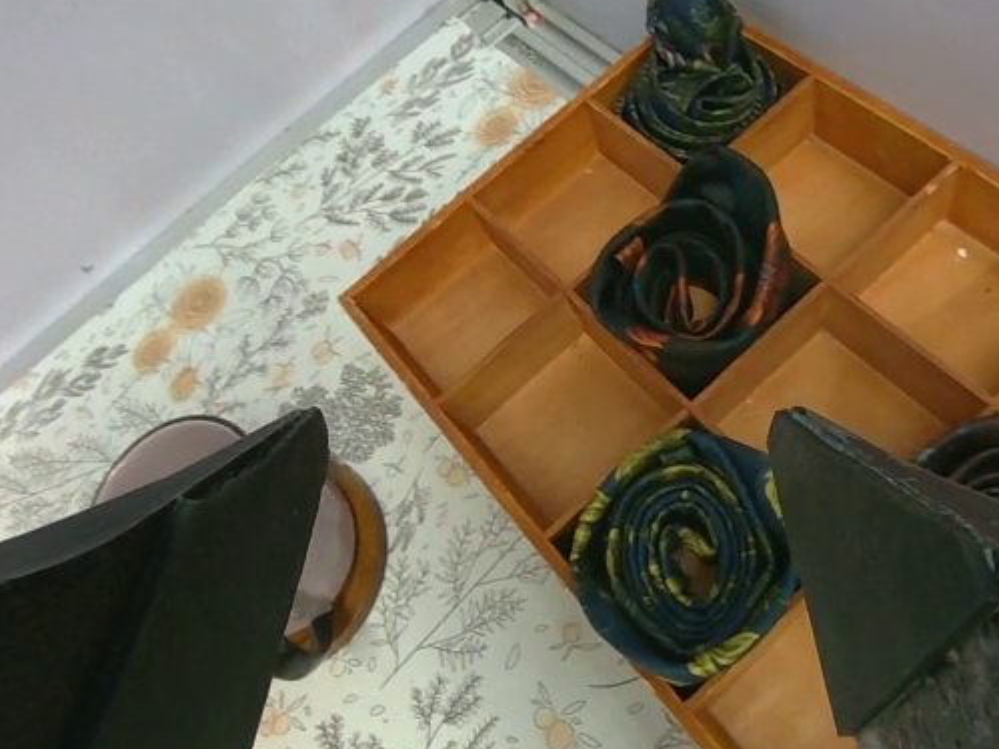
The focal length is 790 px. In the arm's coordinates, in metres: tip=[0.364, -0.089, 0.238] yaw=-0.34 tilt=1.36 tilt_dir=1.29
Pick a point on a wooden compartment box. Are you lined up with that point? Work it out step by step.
Wooden compartment box: at (955, 297)
Going straight down, the gripper lands at: (680, 588)
Offset right in the image ≈ 0.135 m
Offset up in the image ≈ 0.132 m
Image right, in the arm's axes = (cos(yaw), sin(yaw)) = (cos(-0.34), sin(-0.34)) = (0.943, -0.333)
Image up, in the arm's axes = (-sin(yaw), cos(yaw)) = (0.333, 0.943)
Move = offset right × image right + offset up × image up = 0.135 × (0.943, -0.333) + 0.132 × (0.333, 0.943) = (0.171, 0.080) m
Target = tip + move = (0.364, -0.089) + (0.171, 0.080) = (0.535, -0.009) m
Length of the move = √(0.171² + 0.080²) = 0.189 m
Lined up (within 0.02 m)? 0.189 ≥ 0.02, so no
